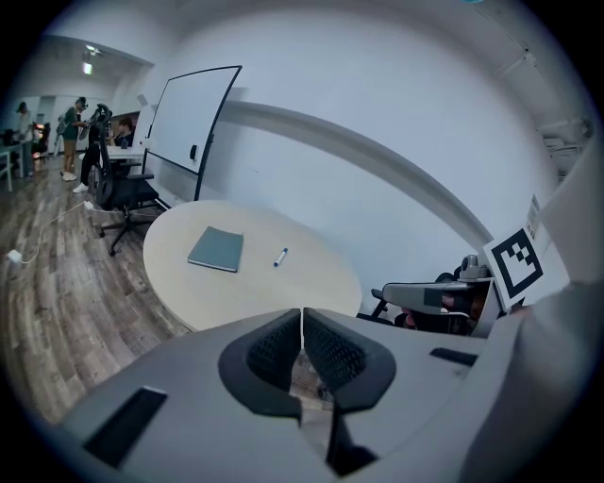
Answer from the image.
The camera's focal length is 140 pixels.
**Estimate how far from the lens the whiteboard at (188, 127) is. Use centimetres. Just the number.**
86.4

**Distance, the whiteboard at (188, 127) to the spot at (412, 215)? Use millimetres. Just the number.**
2072

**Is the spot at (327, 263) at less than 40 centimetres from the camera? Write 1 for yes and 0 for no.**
0

